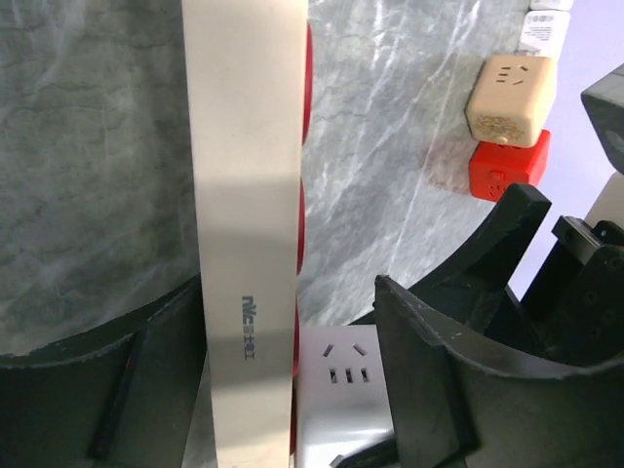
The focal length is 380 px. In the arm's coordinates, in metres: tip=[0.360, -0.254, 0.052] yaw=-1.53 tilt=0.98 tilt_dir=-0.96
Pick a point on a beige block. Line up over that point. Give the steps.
Beige block: at (512, 97)
Going straight down, the gripper lands at: (229, 252)
Gap right in the image ≈ 0.272 m
Gap up in the image ≈ 0.056 m
Image right, in the arm's axes = (cos(yaw), sin(yaw)) = (cos(-1.53), sin(-1.53)) = (0.041, -0.999)
Image up, in the arm's axes = (-sin(yaw), cos(yaw)) = (0.999, 0.041)
Move = gap right × image right + gap up × image up = 0.272 × (0.041, -0.999) + 0.056 × (0.999, 0.041) = (0.067, -0.269) m
Target = tip + move = (0.360, -0.254) + (0.067, -0.269) = (0.427, -0.523) m
Distance to move = √(0.067² + (-0.269)²) = 0.277 m
Lined up before moving (within 0.02 m)? 0.277 ≥ 0.02, so no
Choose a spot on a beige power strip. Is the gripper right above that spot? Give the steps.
Beige power strip: at (246, 44)
Going straight down, the gripper lands at: (229, 252)
Gap right in the image ≈ -0.037 m, after correcting for the viewing angle (in raw pixels, the point is right of the landing spot)
Gap up in the image ≈ 0.082 m
Image right, in the arm's axes = (cos(yaw), sin(yaw)) = (cos(-1.53), sin(-1.53)) = (0.041, -0.999)
Image up, in the arm's axes = (-sin(yaw), cos(yaw)) = (0.999, 0.041)
Move = gap right × image right + gap up × image up = -0.037 × (0.041, -0.999) + 0.082 × (0.999, 0.041) = (0.080, 0.040) m
Target = tip + move = (0.360, -0.254) + (0.080, 0.040) = (0.440, -0.214) m
Distance to move = √(0.080² + 0.040²) = 0.089 m
Lined up (within 0.02 m)? 0.089 ≥ 0.02, so no
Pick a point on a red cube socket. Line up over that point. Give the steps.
Red cube socket: at (499, 166)
Going straight down, the gripper lands at: (229, 252)
Gap right in the image ≈ 0.309 m
Gap up in the image ≈ -0.010 m, after correcting for the viewing angle (in raw pixels, the point is above the landing spot)
Image right, in the arm's axes = (cos(yaw), sin(yaw)) = (cos(-1.53), sin(-1.53)) = (0.041, -0.999)
Image up, in the arm's axes = (-sin(yaw), cos(yaw)) = (0.999, 0.041)
Move = gap right × image right + gap up × image up = 0.309 × (0.041, -0.999) + (-0.010) × (0.999, 0.041) = (0.003, -0.309) m
Target = tip + move = (0.360, -0.254) + (0.003, -0.309) = (0.363, -0.563) m
Distance to move = √(0.003² + (-0.309)²) = 0.309 m
Lined up before moving (within 0.02 m)? 0.309 ≥ 0.02, so no
